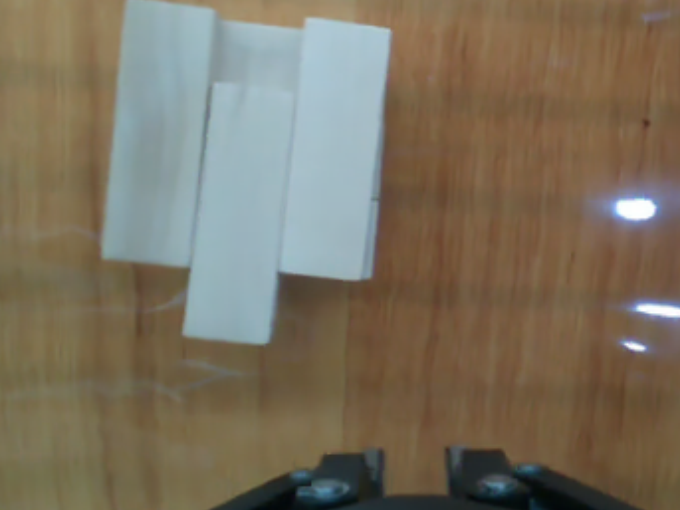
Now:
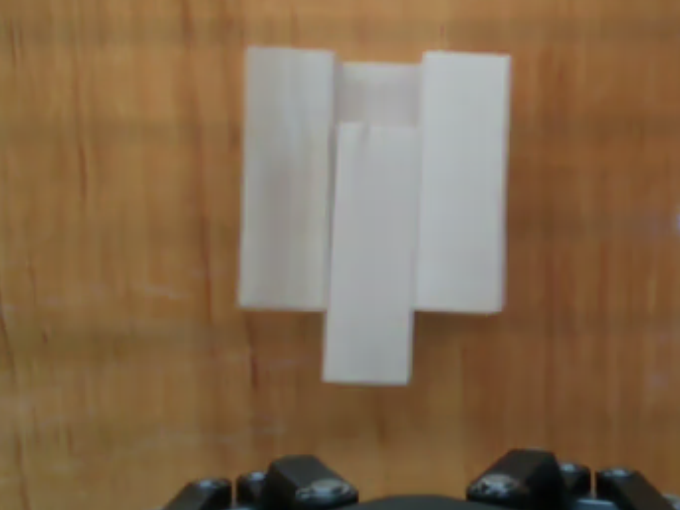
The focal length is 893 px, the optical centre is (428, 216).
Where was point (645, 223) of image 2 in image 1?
[535, 202]
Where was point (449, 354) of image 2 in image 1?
[336, 317]
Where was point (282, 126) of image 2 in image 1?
[156, 81]
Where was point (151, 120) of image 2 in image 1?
[48, 63]
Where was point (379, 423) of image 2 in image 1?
[261, 380]
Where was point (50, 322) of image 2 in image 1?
out of view
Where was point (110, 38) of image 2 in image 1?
out of view
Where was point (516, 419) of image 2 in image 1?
[396, 384]
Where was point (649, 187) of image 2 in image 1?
[542, 167]
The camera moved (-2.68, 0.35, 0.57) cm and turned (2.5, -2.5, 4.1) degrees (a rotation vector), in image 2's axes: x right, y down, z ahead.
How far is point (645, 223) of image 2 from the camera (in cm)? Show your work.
Match in image 1: (535, 202)
Lens distortion: small
Without the rotation = (535, 202) rotated by (-2.5, 2.5, -4.1) degrees = (575, 232)
Parallax in x = 575 - 645 = -70 px
Pixels from centre = 575 - 428 = 147 px
Depth = (focal length · move right - pixels from centre · move ahead) / parallax = (893 · (-2.68) - 147 · 0.57) / (-70) = (-2393.24 - 83.79) / (-70) = -2477.03 / (-70) = 35.4 cm
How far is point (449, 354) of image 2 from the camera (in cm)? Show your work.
Match in image 1: (336, 317)
Lens distortion: small
Without the rotation = (336, 317) rotated by (-2.5, 2.5, -4.1) degrees = (384, 361)
Parallax in x = 384 - 449 = -65 px
Pixels from centre = 384 - 428 = -44 px
Depth = (focal length · move right - pixels from centre · move ahead) / parallax = (893 · (-2.68) - (-44) · 0.57) / (-65) = (-2393.24 - (-25.08)) / (-65) = -2368.16 / (-65) = 36.4 cm
